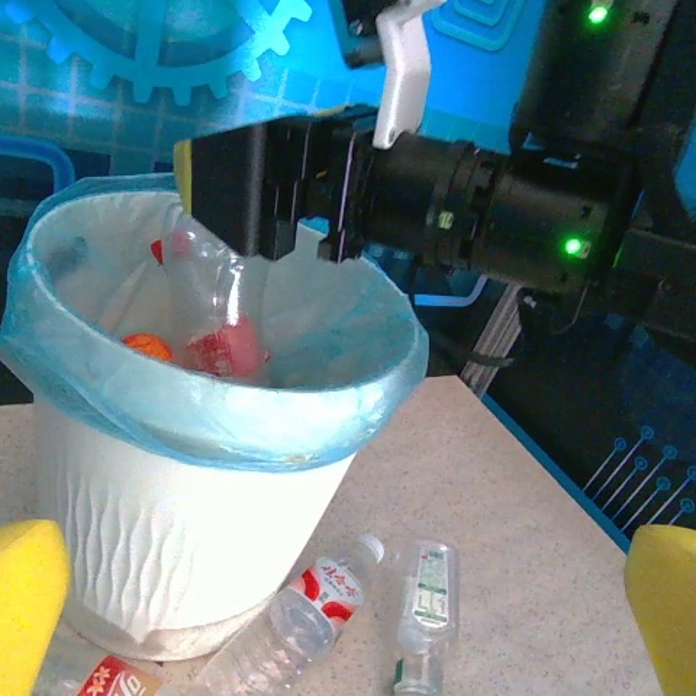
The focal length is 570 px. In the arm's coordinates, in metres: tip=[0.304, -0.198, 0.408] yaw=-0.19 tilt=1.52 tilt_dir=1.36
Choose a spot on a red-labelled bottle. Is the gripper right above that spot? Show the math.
Red-labelled bottle: pixel (322, 602)
Going straight down, the gripper lands: below the image
Gap right in the image: about 0.094 m
Gap up in the image: about 0.234 m
Image right, in the arm's axes = (cos(yaw), sin(yaw)) = (cos(-0.19), sin(-0.19)) = (0.982, -0.189)
Image up, in the arm's axes = (-sin(yaw), cos(yaw)) = (0.189, 0.982)
Move = gap right * image right + gap up * image up = 0.094 * (0.982, -0.189) + 0.234 * (0.189, 0.982) = (0.137, 0.212) m
New position = tip + move = (0.304, -0.198) + (0.137, 0.212) = (0.441, 0.014) m
Distance to move = sqrt(0.137^2 + 0.212^2) = 0.252 m
Lined up (within 0.02 m)? 0.252 >= 0.02, so no
